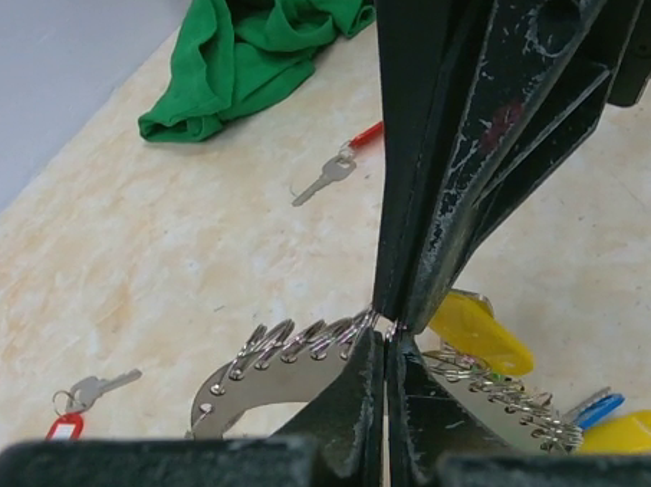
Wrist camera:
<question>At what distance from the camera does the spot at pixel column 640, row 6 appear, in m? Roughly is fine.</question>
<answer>The camera is 0.11 meters from the spot at pixel column 640, row 6.</answer>
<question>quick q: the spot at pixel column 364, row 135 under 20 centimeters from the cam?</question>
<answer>No</answer>
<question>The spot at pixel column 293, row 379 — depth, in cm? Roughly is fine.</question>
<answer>16 centimeters.</answer>
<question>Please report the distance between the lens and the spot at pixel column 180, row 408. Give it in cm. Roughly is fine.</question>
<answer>Looks like 32 centimeters.</answer>
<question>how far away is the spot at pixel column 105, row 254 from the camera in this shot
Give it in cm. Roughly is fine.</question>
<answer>46 centimeters, roughly.</answer>
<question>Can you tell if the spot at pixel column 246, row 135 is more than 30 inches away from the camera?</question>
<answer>No</answer>
